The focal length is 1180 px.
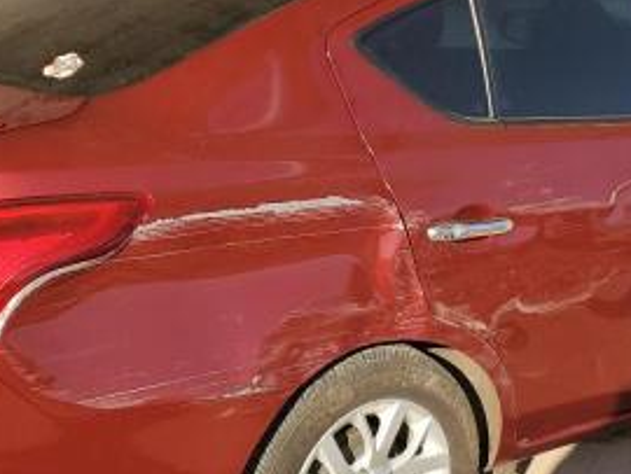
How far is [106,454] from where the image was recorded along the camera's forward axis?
2.22 m

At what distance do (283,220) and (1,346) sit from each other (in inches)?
23.7

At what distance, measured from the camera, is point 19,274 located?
2088 mm

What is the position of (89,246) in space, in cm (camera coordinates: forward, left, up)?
(214, 41, -2)

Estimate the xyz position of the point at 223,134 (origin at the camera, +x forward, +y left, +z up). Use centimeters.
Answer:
(234, 18, 20)

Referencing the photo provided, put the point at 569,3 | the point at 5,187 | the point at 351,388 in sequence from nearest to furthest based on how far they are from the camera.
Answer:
the point at 5,187, the point at 351,388, the point at 569,3

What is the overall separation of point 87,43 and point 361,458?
3.62 ft

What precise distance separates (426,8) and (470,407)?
0.95 m

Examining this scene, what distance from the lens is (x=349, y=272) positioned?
244cm

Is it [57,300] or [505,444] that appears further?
[505,444]

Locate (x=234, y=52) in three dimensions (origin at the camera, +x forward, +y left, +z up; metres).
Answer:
(2.44, 0.17, 0.38)

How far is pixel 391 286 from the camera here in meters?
2.51

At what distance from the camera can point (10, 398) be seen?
211cm

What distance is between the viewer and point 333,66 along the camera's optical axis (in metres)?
2.51

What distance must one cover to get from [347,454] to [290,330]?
407 millimetres

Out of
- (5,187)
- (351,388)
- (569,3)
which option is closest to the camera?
(5,187)

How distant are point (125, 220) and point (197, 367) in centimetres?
32

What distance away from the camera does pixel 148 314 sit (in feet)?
7.23

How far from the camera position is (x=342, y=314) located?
8.01ft

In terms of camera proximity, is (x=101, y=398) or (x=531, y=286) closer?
(x=101, y=398)

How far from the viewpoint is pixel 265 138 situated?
7.80 ft

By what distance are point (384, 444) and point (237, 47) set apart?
37.0 inches
